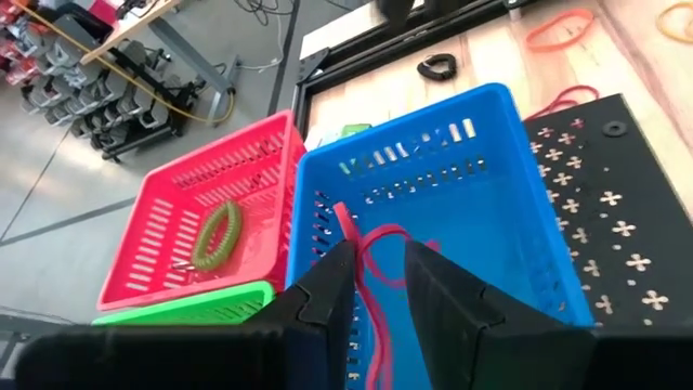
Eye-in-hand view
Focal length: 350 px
In photo terms, if a rope tied to the green basket at (224, 307) is pulled leftwards, does the green basket at (224, 307) move toward the centre or away from the centre?
=> away from the centre
Of the two sideways gaps around the green basket at (224, 307), is the gap to the left border the larger one?
=> no
